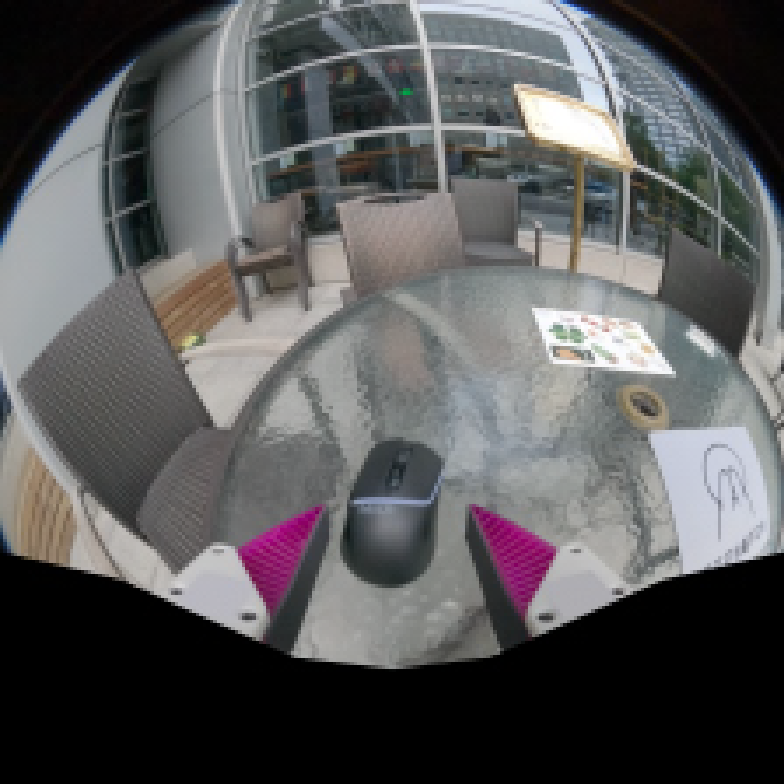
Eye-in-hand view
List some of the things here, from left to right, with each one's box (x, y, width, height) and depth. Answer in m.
1. wooden bench: [154, 262, 80, 88]; 2.194 m
2. brown wicker chair: [228, 192, 84, 130]; 2.276 m
3. brown wicker chair: [336, 192, 130, 109]; 1.094 m
4. black computer mouse: [343, 441, 101, 147]; 0.176 m
5. brown wicker chair: [452, 178, 90, 88]; 1.945 m
6. sticker sheet: [532, 308, 144, 66]; 0.375 m
7. tape roll: [616, 385, 52, 45]; 0.265 m

